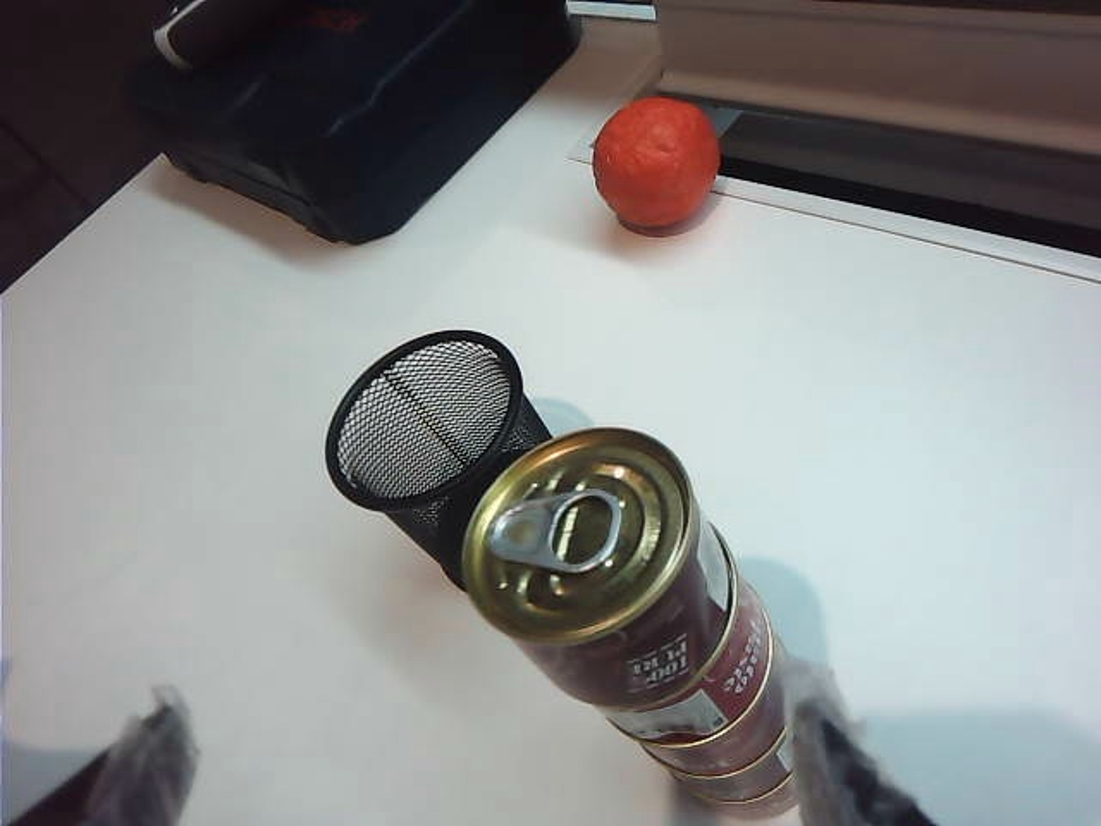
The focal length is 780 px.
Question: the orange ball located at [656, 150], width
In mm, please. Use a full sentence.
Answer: The real-world width of the orange ball located at [656, 150] is close to 71 millimetres.

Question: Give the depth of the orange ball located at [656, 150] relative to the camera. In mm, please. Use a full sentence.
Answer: Seen from the camera, the orange ball located at [656, 150] lies at a depth of 435 millimetres.

